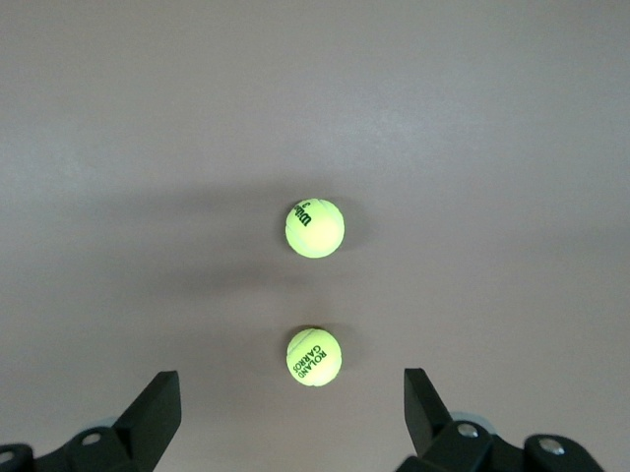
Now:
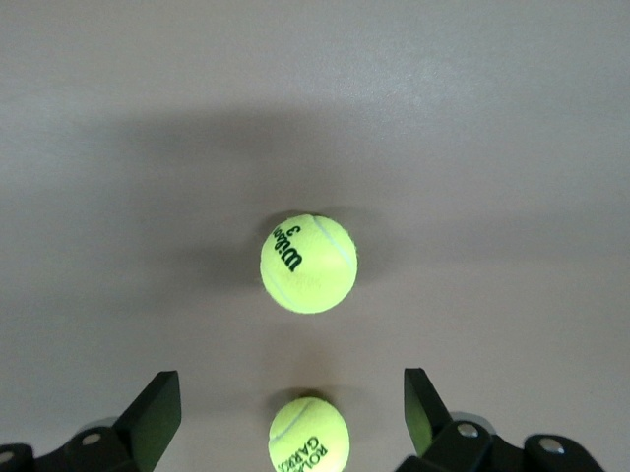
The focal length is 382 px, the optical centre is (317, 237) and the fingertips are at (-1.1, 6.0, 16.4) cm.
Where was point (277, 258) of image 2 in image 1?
[296, 220]
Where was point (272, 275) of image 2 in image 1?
[293, 230]
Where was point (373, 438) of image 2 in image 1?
[360, 364]
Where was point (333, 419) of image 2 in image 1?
[330, 338]
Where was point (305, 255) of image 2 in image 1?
[312, 216]
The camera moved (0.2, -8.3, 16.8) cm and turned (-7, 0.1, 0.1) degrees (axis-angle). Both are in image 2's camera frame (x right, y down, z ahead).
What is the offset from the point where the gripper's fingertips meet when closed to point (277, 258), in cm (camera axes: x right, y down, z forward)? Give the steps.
Same point in image 1: (296, 220)
Lens distortion: small
Without the rotation = (296, 220) rotated by (7, -0.1, -0.1) degrees = (295, 173)
Disparity in y = 173 - 258 = -85 px
Pixels from centre = 173 - 237 = -64 px
Depth = (focal length × move down - pixels from centre × move ahead) / disparity = (382 × (-8.3) - (-64) × 16.8) / (-85) = (-3170.6 - (-1075.2)) / (-85) = -2095.4 / (-85) = 24.7 cm
Right of the camera = (x - centre x) × depth / focal length = (277 - 317) × 24.7 / 382 = -2.6 cm
Down from the camera = (y - centre y) × depth / focal length = (258 - 237) × 24.7 / 382 = 1.4 cm
From the fingertips = (right, down, depth) - fingertips = (-2.6, 1.4, 24.7) - (-1.1, 6.0, 16.4) = (-1.5, -4.6, 8.3) cm
Would closing now pinch that exact spot? no
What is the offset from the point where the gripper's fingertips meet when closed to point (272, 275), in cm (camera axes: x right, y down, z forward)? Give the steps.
Same point in image 1: (293, 230)
Lens distortion: small
Without the rotation = (293, 230) rotated by (7, -0.1, -0.1) degrees = (292, 183)
Disparity in y = 183 - 275 = -92 px
Pixels from centre = 183 - 237 = -54 px
Depth = (focal length × move down - pixels from centre × move ahead) / disparity = (382 × (-8.3) - (-54) × 16.8) / (-92) = (-3170.6 - (-907.2)) / (-92) = -2263.4 / (-92) = 24.6 cm
Right of the camera = (x - centre x) × depth / focal length = (272 - 317) × 24.6 / 382 = -2.9 cm
Down from the camera = (y - centre y) × depth / focal length = (275 - 237) × 24.6 / 382 = 2.4 cm
From the fingertips = (right, down, depth) - fingertips = (-2.9, 2.4, 24.6) - (-1.1, 6.0, 16.4) = (-1.8, -3.6, 8.2) cm
Would closing now pinch that exact spot? no
